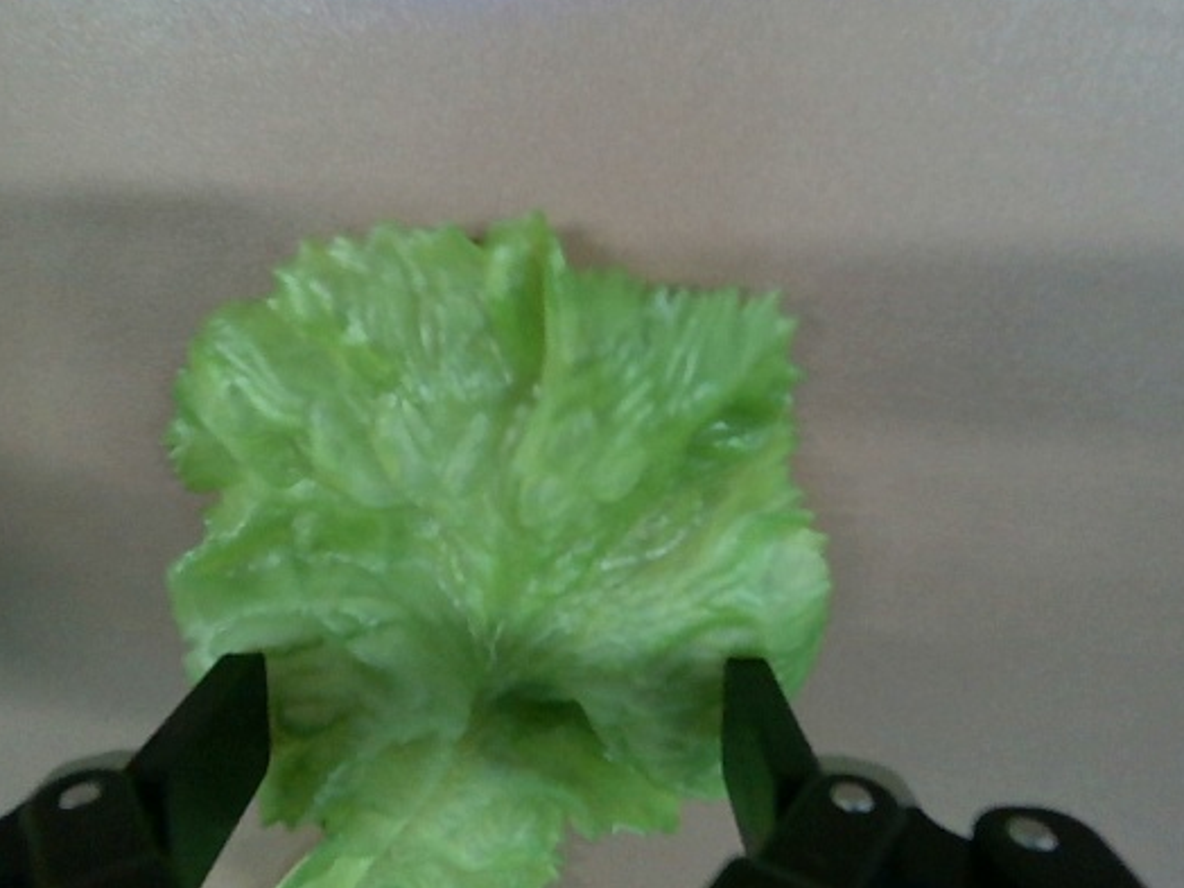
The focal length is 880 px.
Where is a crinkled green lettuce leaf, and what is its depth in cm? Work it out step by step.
Position in the image: (500, 534)
Edge pixels: (170, 583), (824, 544)
Apparent size = sqrt((824 - 170)^2 + (583 - 544)^2) = 655 px
Real size ≈ 10.7 cm
Depth = focal length * real size / apparent size = 880 * 10.7 / 655 = 14.4 cm
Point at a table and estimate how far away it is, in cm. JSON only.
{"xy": [1008, 161], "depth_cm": 13.7}
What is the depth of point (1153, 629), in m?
0.157
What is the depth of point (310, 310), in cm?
13.9
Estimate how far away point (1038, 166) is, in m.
0.137
